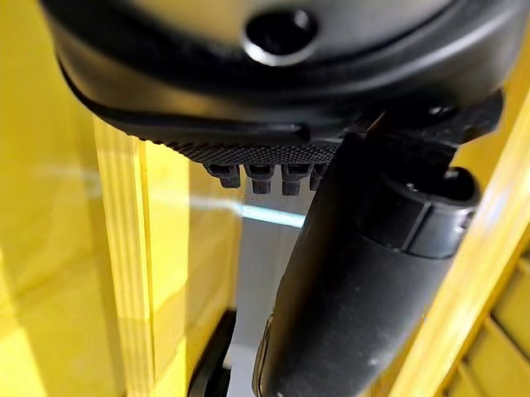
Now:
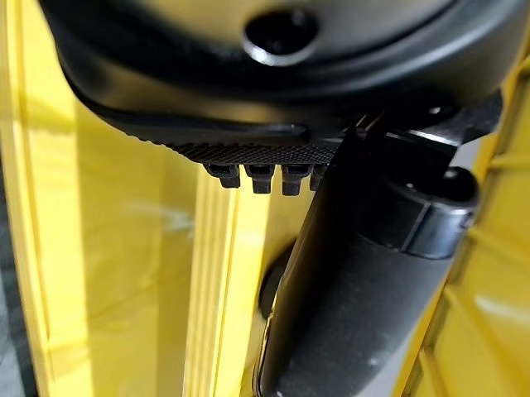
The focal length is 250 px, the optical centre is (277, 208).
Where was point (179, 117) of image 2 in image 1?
on the gripper
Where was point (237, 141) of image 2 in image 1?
on the gripper
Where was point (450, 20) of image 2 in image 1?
on the gripper
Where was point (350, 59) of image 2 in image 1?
on the gripper
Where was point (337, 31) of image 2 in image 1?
on the gripper
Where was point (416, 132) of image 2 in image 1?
on the gripper
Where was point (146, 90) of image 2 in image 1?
on the gripper
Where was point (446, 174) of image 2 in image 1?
on the gripper
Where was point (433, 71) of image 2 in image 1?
on the gripper
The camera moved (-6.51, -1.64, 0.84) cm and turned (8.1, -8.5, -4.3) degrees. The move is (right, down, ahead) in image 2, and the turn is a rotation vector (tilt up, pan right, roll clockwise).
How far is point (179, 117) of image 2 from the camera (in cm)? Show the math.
Match in image 1: it moves with the camera, so can't triangulate
Estimated depth ≈ 6.1 cm
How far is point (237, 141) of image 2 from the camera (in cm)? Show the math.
Match in image 1: it moves with the camera, so can't triangulate
Estimated depth ≈ 7.4 cm
